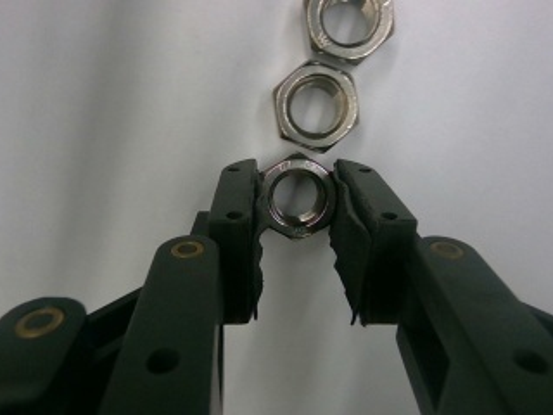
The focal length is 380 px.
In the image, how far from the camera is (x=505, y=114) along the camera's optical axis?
10.9 centimetres

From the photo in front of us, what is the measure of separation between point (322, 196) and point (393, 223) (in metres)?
0.03

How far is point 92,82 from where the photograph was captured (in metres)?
0.11

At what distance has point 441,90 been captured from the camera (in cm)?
10.8

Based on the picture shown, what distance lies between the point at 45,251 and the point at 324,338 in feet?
0.30

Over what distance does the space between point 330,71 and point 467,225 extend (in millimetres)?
63

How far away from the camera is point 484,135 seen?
0.11m

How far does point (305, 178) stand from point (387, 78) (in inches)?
1.49

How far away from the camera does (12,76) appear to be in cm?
10.7

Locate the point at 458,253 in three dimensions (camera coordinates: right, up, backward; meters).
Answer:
(0.032, -0.008, -0.067)

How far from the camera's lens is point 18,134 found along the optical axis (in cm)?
11.0

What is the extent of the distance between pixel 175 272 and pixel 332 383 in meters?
0.09

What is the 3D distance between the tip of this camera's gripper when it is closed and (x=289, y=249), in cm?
1.3

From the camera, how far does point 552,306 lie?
0.393 feet

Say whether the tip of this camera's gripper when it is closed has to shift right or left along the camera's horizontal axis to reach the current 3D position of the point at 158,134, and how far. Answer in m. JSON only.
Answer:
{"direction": "left", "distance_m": 0.043}

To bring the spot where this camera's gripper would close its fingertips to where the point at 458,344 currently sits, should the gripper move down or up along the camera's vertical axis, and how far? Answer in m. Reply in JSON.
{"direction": "down", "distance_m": 0.016}

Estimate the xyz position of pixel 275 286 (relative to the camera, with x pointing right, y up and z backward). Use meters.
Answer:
(0.000, -0.025, -0.118)

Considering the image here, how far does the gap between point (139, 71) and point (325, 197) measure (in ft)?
0.21

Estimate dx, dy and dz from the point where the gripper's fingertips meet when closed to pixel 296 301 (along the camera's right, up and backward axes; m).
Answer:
(-0.002, -0.028, -0.007)

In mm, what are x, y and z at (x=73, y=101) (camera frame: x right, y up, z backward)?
(-59, 31, -108)

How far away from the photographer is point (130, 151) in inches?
4.36

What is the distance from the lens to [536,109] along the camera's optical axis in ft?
0.36
